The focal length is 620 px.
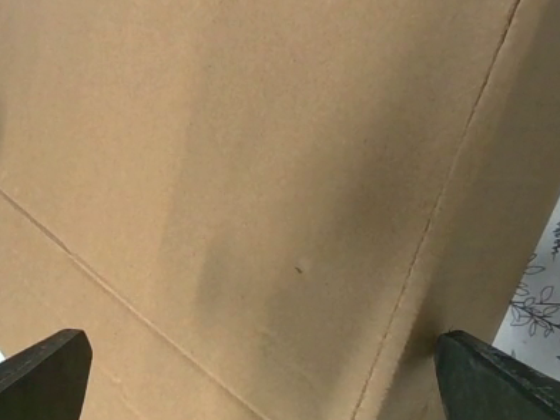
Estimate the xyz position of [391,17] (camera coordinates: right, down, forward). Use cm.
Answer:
(2.5, -4.3, 14.2)

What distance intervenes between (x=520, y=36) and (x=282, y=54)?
0.059 meters

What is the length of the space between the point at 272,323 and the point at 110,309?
0.239 ft

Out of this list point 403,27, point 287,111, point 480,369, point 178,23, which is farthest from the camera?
point 178,23

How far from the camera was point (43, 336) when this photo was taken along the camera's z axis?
236 millimetres

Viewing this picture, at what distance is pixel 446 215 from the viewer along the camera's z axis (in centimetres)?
13.3

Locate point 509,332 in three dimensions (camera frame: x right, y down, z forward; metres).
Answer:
(0.068, 0.037, 0.182)

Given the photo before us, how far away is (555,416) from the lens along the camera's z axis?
8.9 cm

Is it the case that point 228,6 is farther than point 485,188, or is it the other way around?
point 228,6

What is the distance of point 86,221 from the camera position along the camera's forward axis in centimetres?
21.7

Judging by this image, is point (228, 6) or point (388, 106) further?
point (228, 6)

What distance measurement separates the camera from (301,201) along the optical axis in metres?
0.156

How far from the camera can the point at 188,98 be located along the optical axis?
18.4 cm

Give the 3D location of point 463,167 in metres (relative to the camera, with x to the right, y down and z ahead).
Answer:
(0.038, -0.009, 0.131)

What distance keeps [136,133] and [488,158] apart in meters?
0.114

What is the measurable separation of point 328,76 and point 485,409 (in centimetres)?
8.4

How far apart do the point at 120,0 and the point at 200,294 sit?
10.2 cm

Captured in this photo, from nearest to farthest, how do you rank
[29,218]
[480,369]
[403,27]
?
1. [480,369]
2. [403,27]
3. [29,218]

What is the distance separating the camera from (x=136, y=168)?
200 millimetres

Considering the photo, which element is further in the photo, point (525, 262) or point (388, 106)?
point (525, 262)

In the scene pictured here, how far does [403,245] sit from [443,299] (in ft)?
0.058

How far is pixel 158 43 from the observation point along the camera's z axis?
0.194m

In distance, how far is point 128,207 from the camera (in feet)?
0.660
